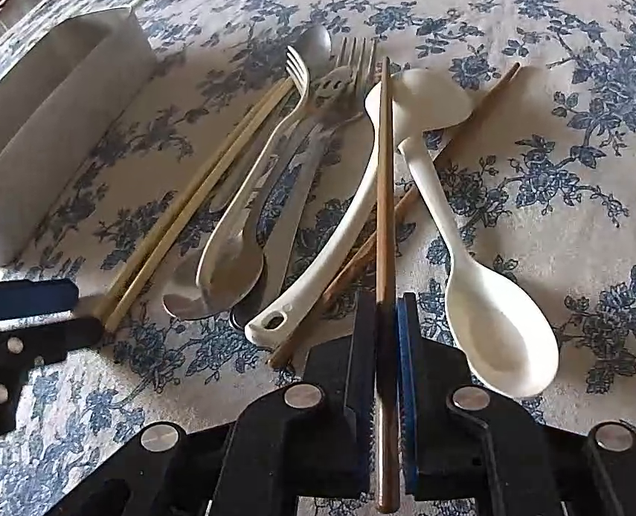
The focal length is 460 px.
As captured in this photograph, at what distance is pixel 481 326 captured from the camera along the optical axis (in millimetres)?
159

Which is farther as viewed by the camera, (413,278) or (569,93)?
(569,93)

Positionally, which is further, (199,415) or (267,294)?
(267,294)

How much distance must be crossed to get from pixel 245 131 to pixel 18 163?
0.147 m

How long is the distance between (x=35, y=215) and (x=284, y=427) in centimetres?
25.6

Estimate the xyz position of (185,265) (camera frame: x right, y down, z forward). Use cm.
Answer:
(-6.3, 0.5, 21.1)

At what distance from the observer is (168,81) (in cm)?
31.1

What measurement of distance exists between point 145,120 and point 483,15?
0.244 metres

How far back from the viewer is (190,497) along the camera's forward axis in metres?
0.073

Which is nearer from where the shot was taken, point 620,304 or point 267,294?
point 620,304

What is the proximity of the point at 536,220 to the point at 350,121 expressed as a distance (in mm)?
112

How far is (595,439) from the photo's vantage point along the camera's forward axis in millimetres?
63

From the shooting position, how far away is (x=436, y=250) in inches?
7.23

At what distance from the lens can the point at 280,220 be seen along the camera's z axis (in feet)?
0.691

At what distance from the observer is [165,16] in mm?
387

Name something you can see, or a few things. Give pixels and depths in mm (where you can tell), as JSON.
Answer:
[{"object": "dark brown chopstick", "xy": [385, 177]}, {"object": "pale chopsticks", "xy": [181, 214], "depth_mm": 226}]

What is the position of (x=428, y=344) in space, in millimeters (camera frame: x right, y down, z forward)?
(24, 19, 98)

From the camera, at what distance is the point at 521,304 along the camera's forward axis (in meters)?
0.153
